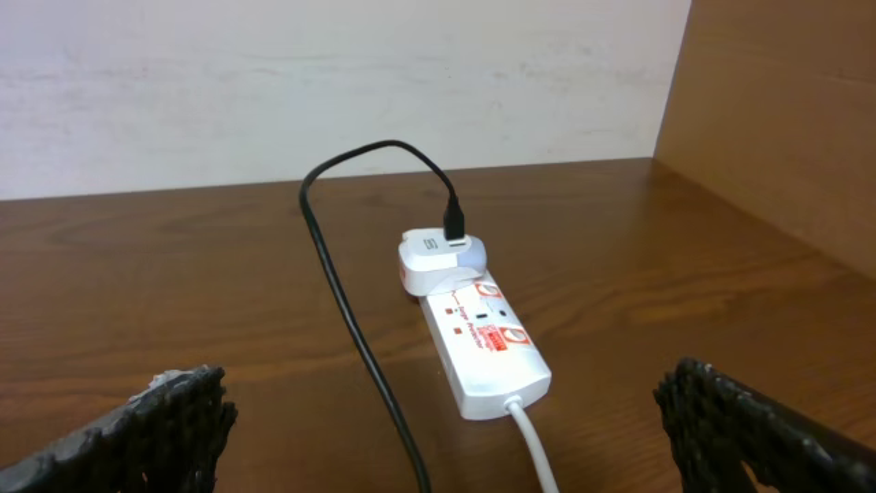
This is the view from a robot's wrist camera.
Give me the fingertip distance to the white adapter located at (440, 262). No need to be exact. 0.26 m.
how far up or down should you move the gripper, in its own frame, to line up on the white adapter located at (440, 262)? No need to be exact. Down: 0.09 m.
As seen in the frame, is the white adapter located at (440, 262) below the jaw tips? No.
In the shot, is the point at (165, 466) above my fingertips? No.
